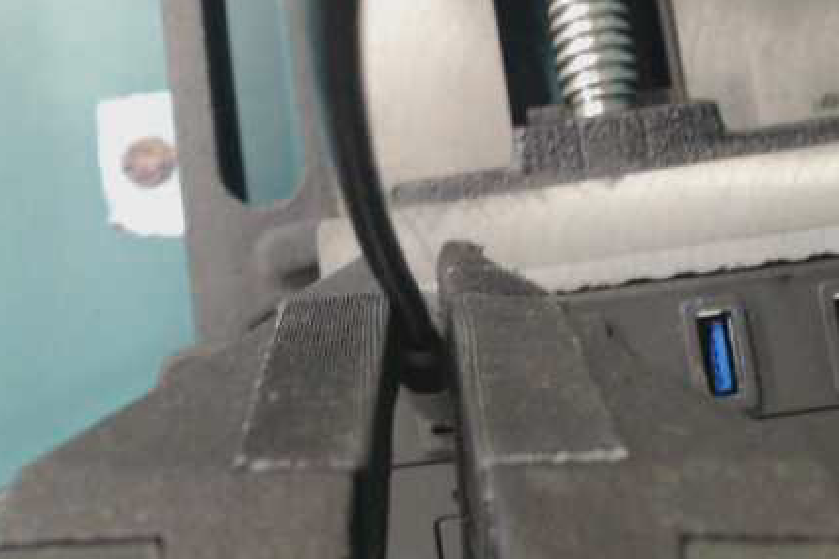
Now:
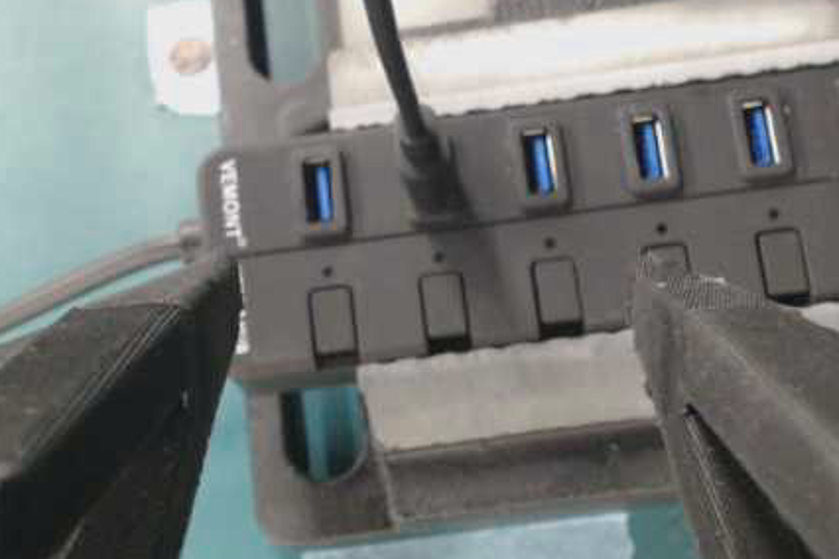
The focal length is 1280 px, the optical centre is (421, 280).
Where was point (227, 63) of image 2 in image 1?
[193, 180]
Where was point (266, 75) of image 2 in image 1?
[241, 194]
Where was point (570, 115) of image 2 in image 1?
[619, 306]
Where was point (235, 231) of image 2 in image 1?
hidden
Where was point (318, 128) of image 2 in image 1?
[308, 270]
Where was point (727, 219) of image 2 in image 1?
[817, 445]
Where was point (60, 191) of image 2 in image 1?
out of view
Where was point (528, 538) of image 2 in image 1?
out of view
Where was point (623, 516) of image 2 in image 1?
out of view
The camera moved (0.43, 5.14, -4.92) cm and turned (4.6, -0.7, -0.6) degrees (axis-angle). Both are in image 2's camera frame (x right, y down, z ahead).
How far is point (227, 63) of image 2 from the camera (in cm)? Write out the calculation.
Match in image 1: (193, 180)
Lens distortion: small
Without the rotation = (193, 180) rotated by (-4.6, 0.7, 0.6) degrees = (210, 281)
Disparity in y = 281 - 63 = 218 px
Pixels from centre = 281 - 280 = 1 px
Depth = (focal length · move down - pixels from centre · move ahead) / disparity = (1280 · 5.14 - 1 · (-4.92)) / 218 = (6579.2 - (-4.92)) / 218 = 6584.12 / 218 = 30.2 cm
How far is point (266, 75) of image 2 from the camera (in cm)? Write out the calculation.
Match in image 1: (241, 194)
Lens distortion: small
Without the rotation = (241, 194) rotated by (-4.6, 0.7, 0.6) degrees = (258, 295)
Disparity in y = 295 - 75 = 220 px
Pixels from centre = 295 - 280 = 15 px
Depth = (focal length · move down - pixels from centre · move ahead) / disparity = (1280 · 5.14 - 15 · (-4.92)) / 220 = (6579.2 - (-73.8)) / 220 = 6653 / 220 = 30.2 cm
